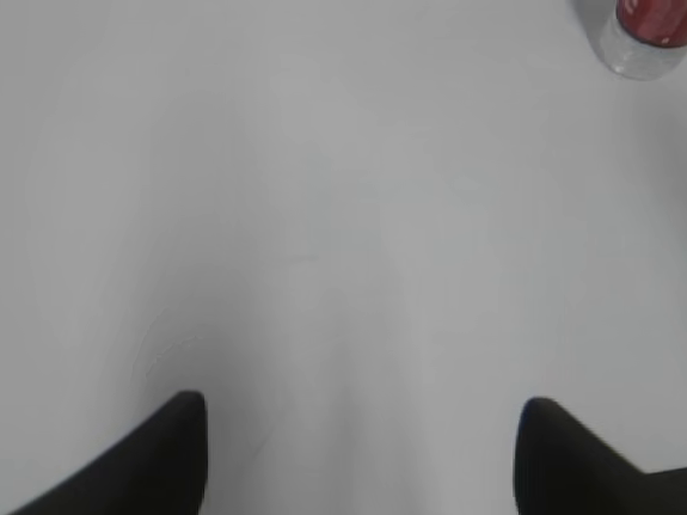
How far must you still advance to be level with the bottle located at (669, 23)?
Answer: 29.6 centimetres.
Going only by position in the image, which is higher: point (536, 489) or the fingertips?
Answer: In the image, the fingertips appear higher than point (536, 489).
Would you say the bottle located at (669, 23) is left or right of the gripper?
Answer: Right, judging by the image.
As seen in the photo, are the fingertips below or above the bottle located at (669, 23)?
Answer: The fingertips appear below the bottle located at (669, 23) in the photo.
